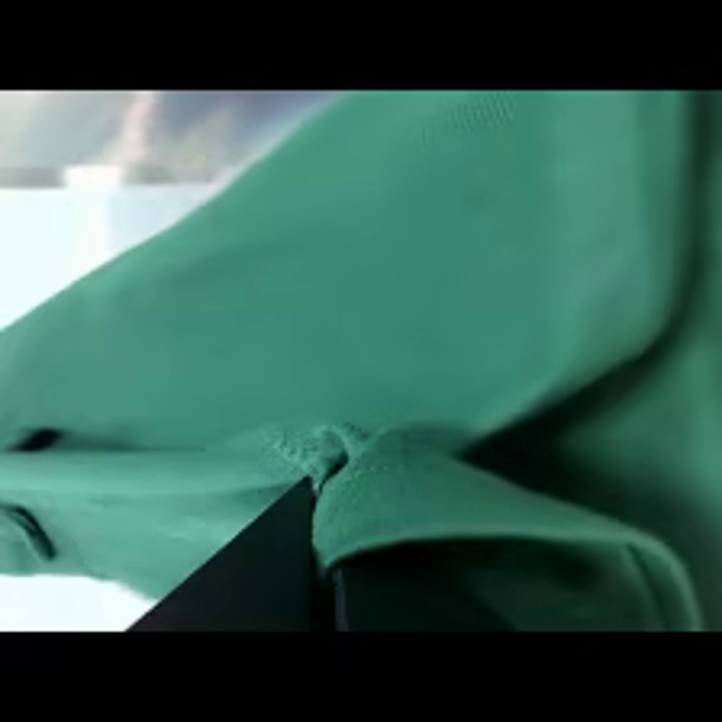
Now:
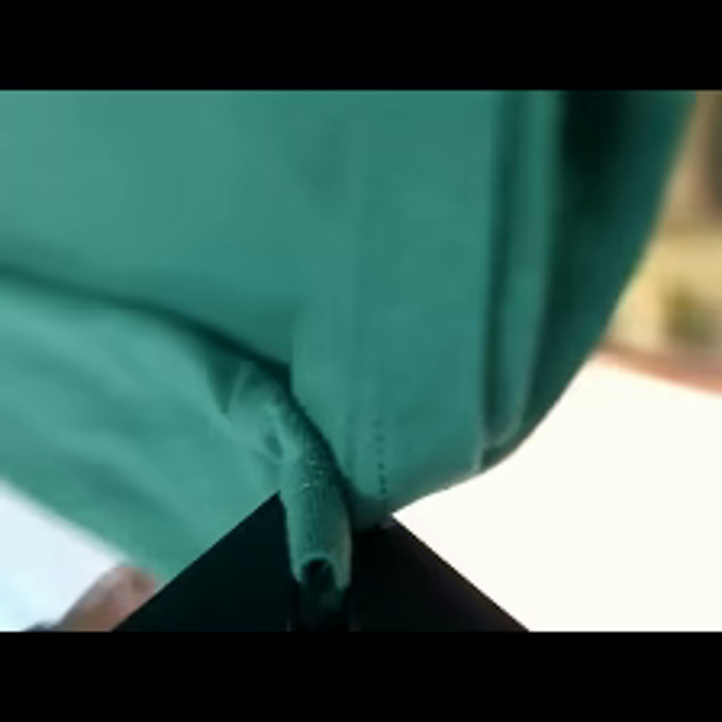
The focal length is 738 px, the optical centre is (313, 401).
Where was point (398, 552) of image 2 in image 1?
on the gripper
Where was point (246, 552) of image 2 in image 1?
on the gripper
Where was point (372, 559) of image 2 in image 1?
on the gripper
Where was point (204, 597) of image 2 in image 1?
on the gripper
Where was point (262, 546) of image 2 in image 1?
on the gripper
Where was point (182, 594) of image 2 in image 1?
on the gripper
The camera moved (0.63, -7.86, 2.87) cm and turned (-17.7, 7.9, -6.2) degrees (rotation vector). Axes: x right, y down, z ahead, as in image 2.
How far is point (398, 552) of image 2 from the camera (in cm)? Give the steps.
In image 1: it moves with the camera, so can't triangulate
Depth by eye ~ 14.8 cm
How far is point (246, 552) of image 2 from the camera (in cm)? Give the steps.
In image 1: it moves with the camera, so can't triangulate
Depth by eye ~ 14.6 cm
